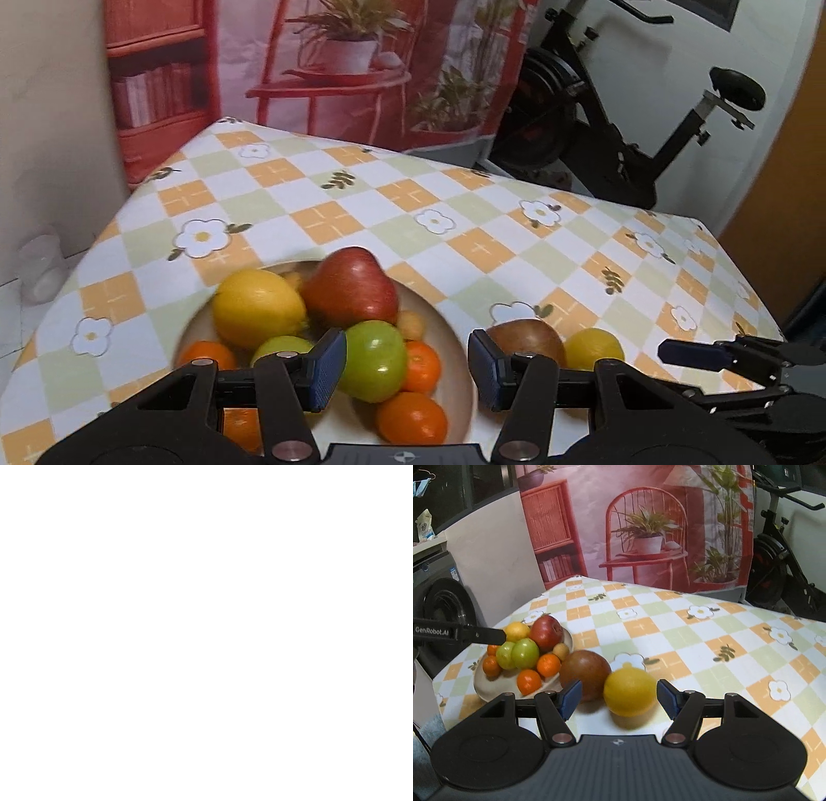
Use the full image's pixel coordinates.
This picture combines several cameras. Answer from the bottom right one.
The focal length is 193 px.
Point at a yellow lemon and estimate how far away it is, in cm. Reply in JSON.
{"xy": [629, 692], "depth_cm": 18.6}
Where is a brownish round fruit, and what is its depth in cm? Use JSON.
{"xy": [585, 667], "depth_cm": 21.2}
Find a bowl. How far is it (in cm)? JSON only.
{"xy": [490, 689], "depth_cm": 25.6}
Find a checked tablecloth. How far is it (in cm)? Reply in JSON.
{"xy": [696, 641], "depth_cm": 30.1}
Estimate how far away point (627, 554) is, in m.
0.84
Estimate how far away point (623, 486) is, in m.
0.65
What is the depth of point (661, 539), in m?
0.82
